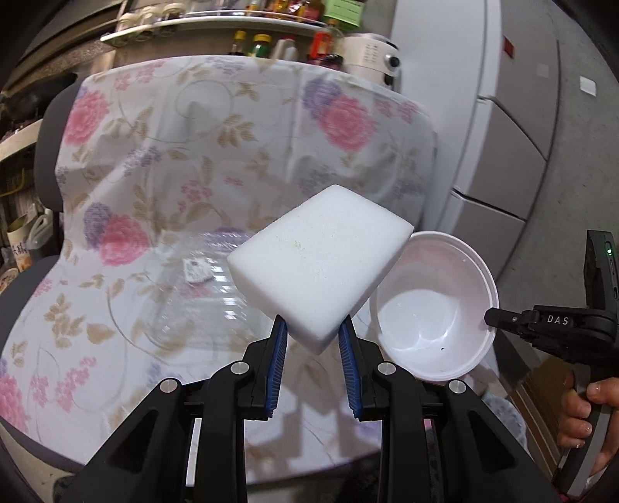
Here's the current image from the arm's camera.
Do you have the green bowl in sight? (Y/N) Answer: N
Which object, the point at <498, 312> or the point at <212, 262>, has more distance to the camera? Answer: the point at <212, 262>
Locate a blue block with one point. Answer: No blue block in view, so I can't say.
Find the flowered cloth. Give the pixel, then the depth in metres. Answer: <163, 163>, 0.29 meters
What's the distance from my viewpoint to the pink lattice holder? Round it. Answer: The camera can't see the pink lattice holder from here.
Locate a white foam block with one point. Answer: <317, 267>
